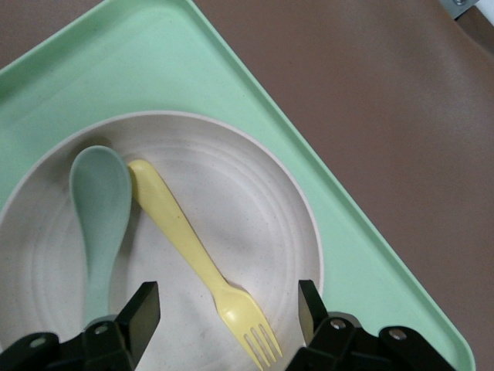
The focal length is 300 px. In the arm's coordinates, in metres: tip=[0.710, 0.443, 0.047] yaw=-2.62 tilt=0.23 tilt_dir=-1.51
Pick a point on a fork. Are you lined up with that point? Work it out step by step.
Fork: at (239, 311)
Going straight down, the gripper lands at: (226, 280)
Error right in the picture ≈ 0.009 m
Error up in the picture ≈ -0.020 m
Picture right, in the arm's axes = (cos(yaw), sin(yaw)) = (cos(-2.62), sin(-2.62)) = (-0.867, -0.498)
Picture up, in the arm's axes = (-sin(yaw), cos(yaw)) = (0.498, -0.867)
Move = error right · picture right + error up · picture up = 0.009 · (-0.867, -0.498) + (-0.020) · (0.498, -0.867) = (-0.018, 0.013) m
Goal = tip + move = (0.710, 0.443) + (-0.018, 0.013) = (0.692, 0.456) m
Length of the move = √((-0.018)² + 0.013²) = 0.022 m
Lined up (within 0.02 m)? 0.022 ≥ 0.02, so no
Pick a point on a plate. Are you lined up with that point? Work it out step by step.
Plate: at (245, 208)
Going straight down, the gripper lands at: (226, 280)
Error right in the picture ≈ 0.014 m
Error up in the picture ≈ 0.048 m
Picture right, in the arm's axes = (cos(yaw), sin(yaw)) = (cos(-2.62), sin(-2.62)) = (-0.867, -0.498)
Picture up, in the arm's axes = (-sin(yaw), cos(yaw)) = (0.498, -0.867)
Move = error right · picture right + error up · picture up = 0.014 · (-0.867, -0.498) + 0.048 · (0.498, -0.867) = (0.012, -0.049) m
Goal = tip + move = (0.710, 0.443) + (0.012, -0.049) = (0.722, 0.394) m
Length of the move = √(0.012² + (-0.049)²) = 0.050 m
Lined up (within 0.02 m)? 0.050 ≥ 0.02, so no
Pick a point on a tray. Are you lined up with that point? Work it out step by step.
Tray: at (133, 56)
Going straight down, the gripper lands at: (226, 280)
Error right in the picture ≈ -0.065 m
Error up in the picture ≈ 0.156 m
Picture right, in the arm's axes = (cos(yaw), sin(yaw)) = (cos(-2.62), sin(-2.62)) = (-0.867, -0.498)
Picture up, in the arm's axes = (-sin(yaw), cos(yaw)) = (0.498, -0.867)
Move = error right · picture right + error up · picture up = -0.065 · (-0.867, -0.498) + 0.156 · (0.498, -0.867) = (0.134, -0.103) m
Goal = tip + move = (0.710, 0.443) + (0.134, -0.103) = (0.844, 0.340) m
Length of the move = √(0.134² + (-0.103)²) = 0.169 m
Lined up (within 0.02 m)? 0.169 ≥ 0.02, so no
